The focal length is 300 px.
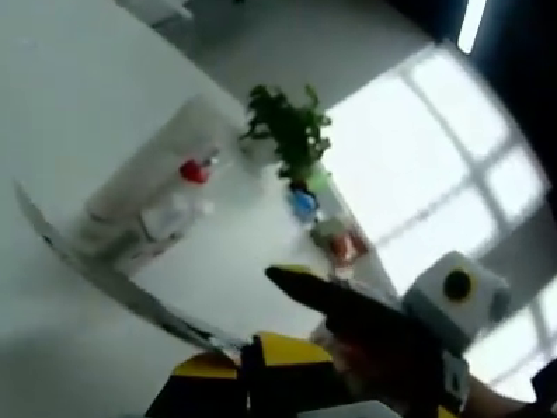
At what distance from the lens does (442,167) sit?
2.258m

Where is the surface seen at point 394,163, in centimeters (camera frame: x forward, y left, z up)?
(237.5, -99.3, 37.4)

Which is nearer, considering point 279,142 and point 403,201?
point 279,142

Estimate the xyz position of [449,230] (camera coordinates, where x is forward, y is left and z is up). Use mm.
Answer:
(2209, -1445, -189)

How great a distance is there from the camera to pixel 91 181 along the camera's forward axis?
30.8 cm

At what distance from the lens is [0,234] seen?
0.166 meters

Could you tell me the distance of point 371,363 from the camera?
0.750 feet

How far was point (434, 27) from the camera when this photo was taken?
229.0 cm

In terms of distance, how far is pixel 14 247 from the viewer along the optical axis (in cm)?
17.5

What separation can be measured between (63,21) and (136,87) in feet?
0.758

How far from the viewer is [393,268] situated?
2326 mm

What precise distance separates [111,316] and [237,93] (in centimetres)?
284.0

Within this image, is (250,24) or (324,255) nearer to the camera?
(324,255)

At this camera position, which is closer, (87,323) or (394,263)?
(87,323)

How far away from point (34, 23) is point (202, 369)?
0.581 m

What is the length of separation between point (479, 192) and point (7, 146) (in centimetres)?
279.7

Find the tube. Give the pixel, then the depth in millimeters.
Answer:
(148, 174), 235 millimeters

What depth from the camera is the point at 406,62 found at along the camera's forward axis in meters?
2.374

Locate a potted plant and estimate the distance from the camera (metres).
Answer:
(291, 131), 0.983 metres
